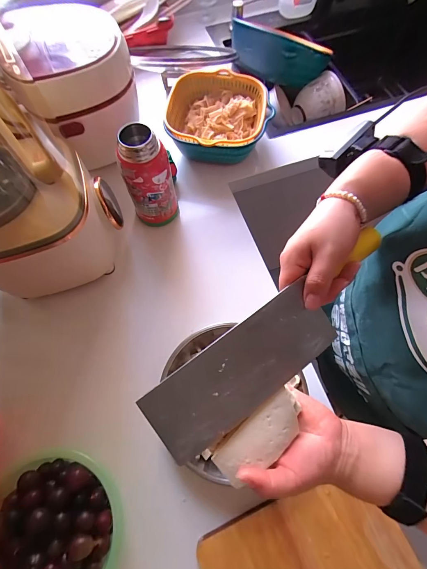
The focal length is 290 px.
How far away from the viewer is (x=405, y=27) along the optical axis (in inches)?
37.28

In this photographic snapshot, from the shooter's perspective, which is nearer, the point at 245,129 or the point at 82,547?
the point at 82,547

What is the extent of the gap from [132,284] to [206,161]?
325 mm

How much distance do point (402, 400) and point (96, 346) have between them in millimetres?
621

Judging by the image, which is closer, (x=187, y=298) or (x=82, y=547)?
(x=82, y=547)

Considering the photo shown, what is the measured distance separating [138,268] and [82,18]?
0.46 metres

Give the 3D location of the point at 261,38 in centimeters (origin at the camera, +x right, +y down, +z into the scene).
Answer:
(10.7, -55.1, 63.7)

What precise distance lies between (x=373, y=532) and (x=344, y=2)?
4.150 ft

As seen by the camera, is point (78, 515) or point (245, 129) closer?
point (78, 515)

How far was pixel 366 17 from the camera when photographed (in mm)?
870

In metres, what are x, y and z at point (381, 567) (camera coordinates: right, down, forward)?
(0.209, 0.352, 0.364)

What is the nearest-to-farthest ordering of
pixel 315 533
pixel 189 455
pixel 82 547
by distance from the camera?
pixel 189 455
pixel 82 547
pixel 315 533

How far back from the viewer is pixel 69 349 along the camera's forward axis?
669 mm

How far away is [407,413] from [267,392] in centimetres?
19.5

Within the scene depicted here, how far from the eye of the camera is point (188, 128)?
62.1cm

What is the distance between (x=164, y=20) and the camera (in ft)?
2.35

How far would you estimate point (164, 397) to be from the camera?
0.26m

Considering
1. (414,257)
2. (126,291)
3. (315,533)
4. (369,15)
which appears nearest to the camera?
(414,257)

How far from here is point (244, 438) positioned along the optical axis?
280 millimetres

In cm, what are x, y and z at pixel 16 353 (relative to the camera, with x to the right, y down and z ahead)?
(-42.0, 14.7, 61.0)

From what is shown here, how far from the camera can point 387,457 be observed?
0.915ft

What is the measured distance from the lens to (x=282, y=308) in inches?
11.67

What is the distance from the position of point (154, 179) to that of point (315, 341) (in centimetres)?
33.7
